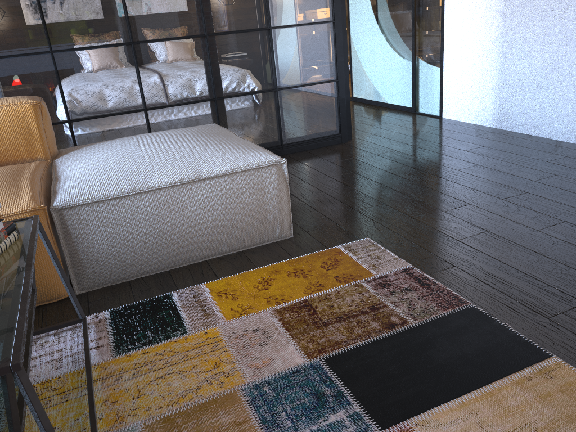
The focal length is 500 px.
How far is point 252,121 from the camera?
128 inches

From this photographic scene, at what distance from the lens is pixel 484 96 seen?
3.58m

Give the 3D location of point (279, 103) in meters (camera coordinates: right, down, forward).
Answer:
(-0.05, -0.77, 3.29)

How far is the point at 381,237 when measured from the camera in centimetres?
203

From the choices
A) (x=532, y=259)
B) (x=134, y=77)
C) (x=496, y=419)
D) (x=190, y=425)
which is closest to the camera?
(x=496, y=419)

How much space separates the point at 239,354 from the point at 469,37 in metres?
3.11

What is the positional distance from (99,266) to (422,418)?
4.04ft

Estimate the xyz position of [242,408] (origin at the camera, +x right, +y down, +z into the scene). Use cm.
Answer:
(-11, 45, 119)

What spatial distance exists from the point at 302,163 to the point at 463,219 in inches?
50.8

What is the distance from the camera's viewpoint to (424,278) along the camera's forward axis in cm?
167

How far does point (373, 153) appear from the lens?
3236 mm

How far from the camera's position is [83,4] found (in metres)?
2.68

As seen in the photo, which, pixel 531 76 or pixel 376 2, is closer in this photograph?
pixel 531 76

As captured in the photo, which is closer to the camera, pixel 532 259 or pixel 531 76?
pixel 532 259

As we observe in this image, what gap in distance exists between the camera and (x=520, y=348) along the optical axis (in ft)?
4.24

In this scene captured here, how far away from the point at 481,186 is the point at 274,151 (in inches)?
55.7

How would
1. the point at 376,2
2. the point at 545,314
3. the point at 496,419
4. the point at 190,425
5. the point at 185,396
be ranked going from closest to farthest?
the point at 496,419, the point at 190,425, the point at 185,396, the point at 545,314, the point at 376,2

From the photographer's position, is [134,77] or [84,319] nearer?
[84,319]

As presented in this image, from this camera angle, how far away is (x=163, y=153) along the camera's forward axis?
2.04 metres

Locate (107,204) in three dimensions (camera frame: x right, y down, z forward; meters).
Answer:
(-0.64, -0.05, 1.76)

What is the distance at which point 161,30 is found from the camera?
2.87m

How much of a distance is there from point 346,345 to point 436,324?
27cm

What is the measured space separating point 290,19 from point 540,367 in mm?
2593
